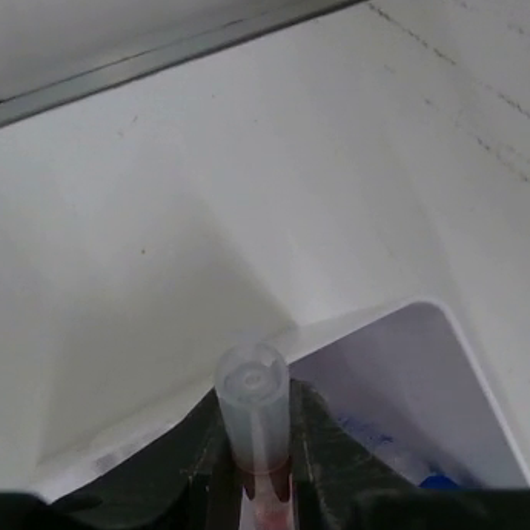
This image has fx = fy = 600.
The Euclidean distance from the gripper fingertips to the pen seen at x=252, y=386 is 2 inches.
